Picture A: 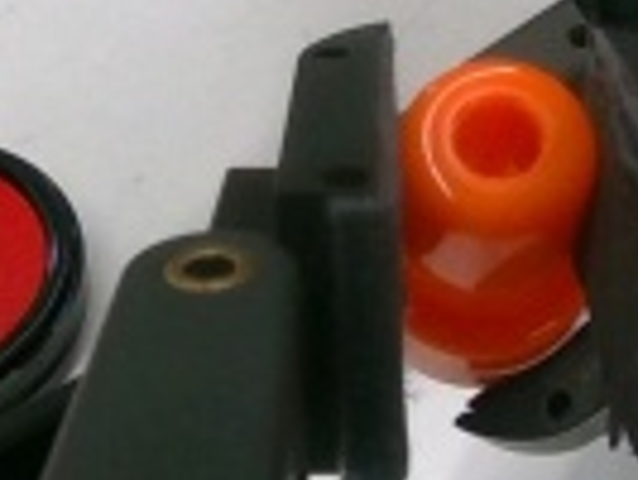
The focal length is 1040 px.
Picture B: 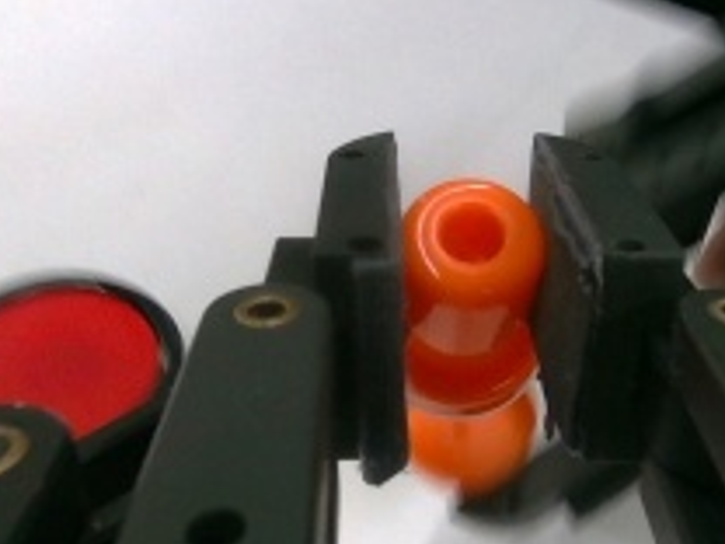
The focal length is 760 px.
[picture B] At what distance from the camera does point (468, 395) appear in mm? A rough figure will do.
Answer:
106 millimeters
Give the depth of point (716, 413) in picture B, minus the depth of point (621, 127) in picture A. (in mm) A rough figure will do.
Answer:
-29 millimeters
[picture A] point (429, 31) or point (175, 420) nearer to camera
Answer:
point (175, 420)
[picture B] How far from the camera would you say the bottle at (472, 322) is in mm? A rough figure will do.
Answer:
101 millimeters
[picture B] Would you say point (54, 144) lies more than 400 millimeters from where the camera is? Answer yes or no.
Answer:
no
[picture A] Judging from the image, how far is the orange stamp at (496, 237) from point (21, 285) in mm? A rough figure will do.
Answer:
131 millimeters
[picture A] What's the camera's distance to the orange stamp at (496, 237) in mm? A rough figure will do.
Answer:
100 millimeters
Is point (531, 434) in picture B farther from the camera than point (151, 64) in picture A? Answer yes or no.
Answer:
no
